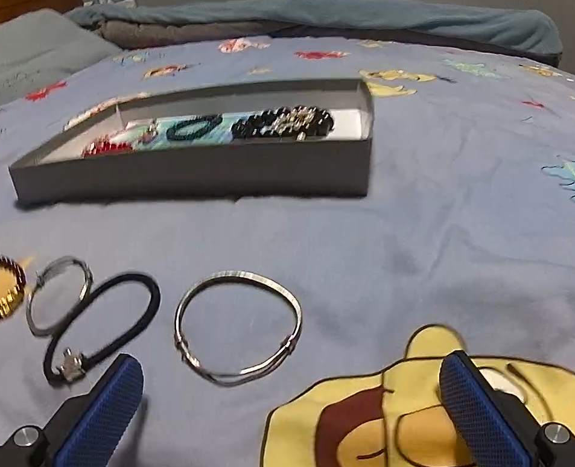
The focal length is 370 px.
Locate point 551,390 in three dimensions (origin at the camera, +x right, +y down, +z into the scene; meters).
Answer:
(0.096, 0.055, 0.101)

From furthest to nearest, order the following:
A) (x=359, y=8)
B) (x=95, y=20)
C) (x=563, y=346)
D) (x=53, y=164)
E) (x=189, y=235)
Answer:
1. (x=95, y=20)
2. (x=359, y=8)
3. (x=53, y=164)
4. (x=189, y=235)
5. (x=563, y=346)

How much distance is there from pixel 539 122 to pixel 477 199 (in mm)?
260

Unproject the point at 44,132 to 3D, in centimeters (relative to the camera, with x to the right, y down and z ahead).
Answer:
(-35.3, -15.3, 44.6)

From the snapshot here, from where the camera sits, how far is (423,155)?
0.26m

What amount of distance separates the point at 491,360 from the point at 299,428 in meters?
0.07

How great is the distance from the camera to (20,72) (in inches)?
28.96

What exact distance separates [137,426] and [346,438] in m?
0.07

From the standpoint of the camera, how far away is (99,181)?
0.785 feet

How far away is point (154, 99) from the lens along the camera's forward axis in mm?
397

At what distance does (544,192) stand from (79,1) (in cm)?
212.0

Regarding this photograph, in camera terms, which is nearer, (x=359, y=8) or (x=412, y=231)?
(x=412, y=231)

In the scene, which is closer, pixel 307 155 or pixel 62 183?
pixel 307 155

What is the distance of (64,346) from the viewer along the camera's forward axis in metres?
0.13

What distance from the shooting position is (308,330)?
0.13 meters

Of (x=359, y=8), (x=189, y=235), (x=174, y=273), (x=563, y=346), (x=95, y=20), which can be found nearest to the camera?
(x=563, y=346)

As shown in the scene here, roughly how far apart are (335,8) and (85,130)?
3.344 feet

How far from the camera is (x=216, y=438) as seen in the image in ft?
0.34

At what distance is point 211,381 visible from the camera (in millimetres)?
120

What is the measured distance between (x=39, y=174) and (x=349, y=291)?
253 mm

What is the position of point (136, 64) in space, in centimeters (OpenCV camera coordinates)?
(-39.0, -44.5, 84.2)

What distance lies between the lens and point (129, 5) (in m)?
1.73

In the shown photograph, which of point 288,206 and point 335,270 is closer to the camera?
point 335,270
